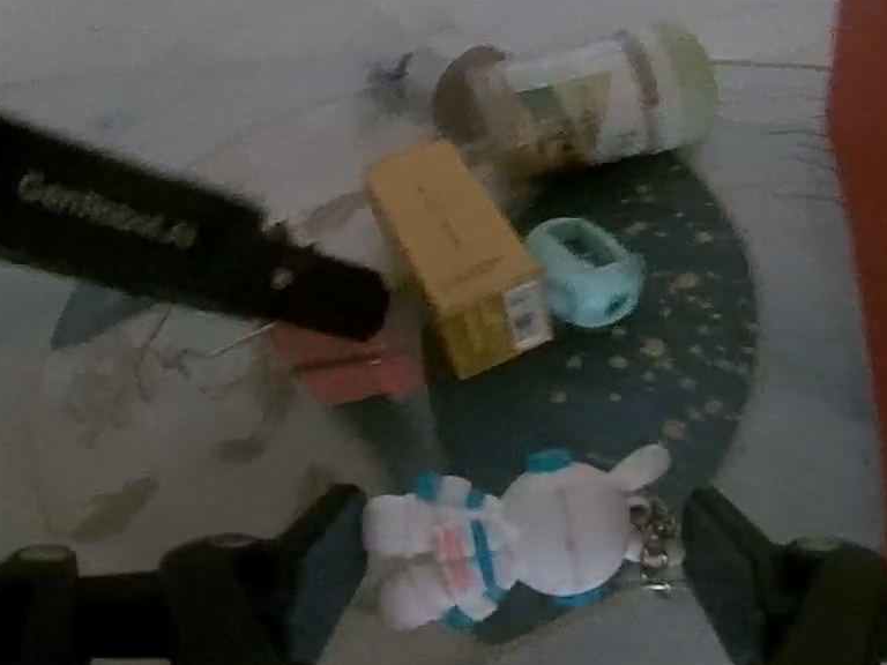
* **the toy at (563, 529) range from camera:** 131 millimetres
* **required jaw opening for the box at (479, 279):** 29 millimetres
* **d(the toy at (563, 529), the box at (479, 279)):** 105 millimetres
